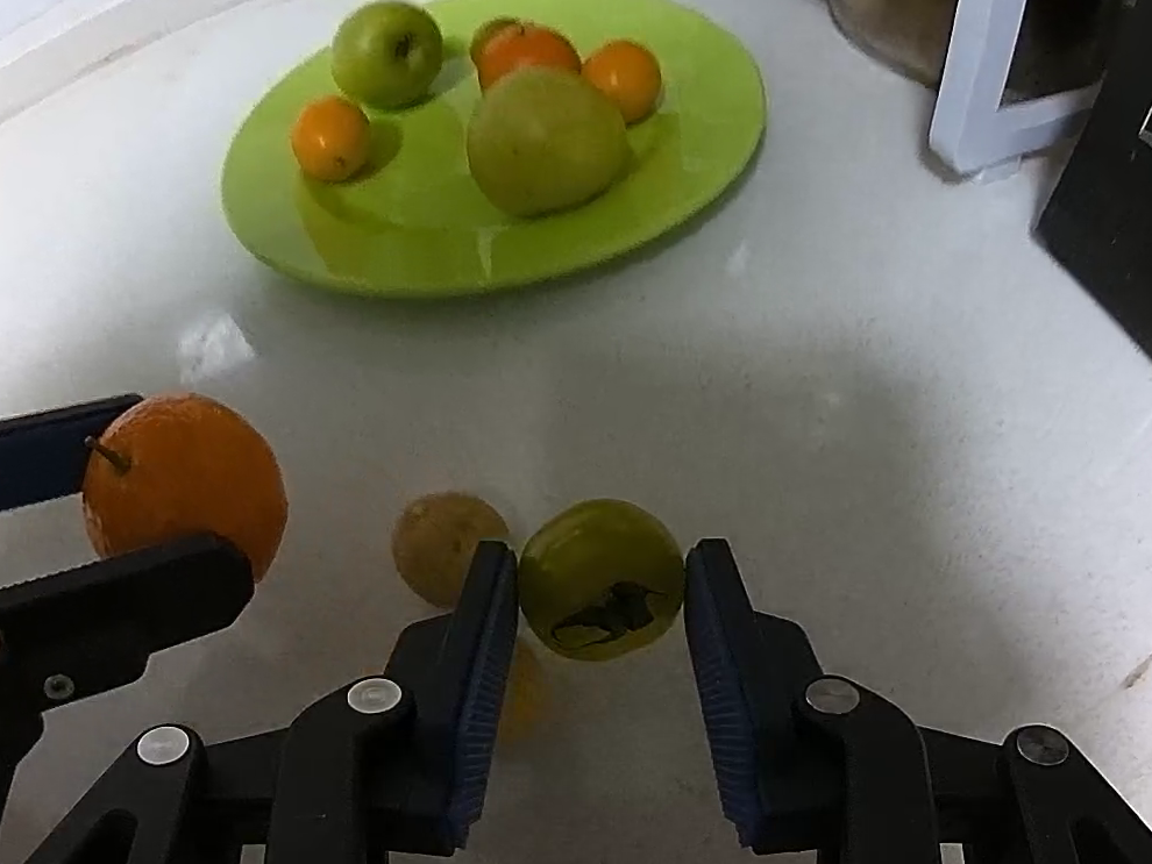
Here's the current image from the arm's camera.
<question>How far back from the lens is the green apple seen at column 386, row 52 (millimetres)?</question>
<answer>269 mm</answer>
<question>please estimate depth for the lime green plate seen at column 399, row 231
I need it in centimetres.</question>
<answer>23.7 cm</answer>
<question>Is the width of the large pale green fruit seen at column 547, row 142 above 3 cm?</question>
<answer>yes</answer>
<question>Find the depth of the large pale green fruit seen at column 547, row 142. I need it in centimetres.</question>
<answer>21.0 cm</answer>
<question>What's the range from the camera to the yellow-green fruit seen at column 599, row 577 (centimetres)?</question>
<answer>11.8 cm</answer>
